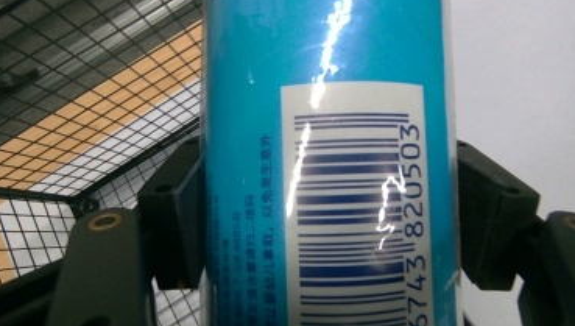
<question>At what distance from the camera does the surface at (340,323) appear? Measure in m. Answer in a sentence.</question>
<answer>By my estimate, the surface at (340,323) is 0.062 m from the camera.</answer>
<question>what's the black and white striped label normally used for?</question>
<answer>scanning at a checkout</answer>
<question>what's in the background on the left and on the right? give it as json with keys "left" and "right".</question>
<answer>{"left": "black wire mesh", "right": "plain pale surface"}</answer>
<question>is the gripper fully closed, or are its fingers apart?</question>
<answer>fingers apart, not fully closed</answer>
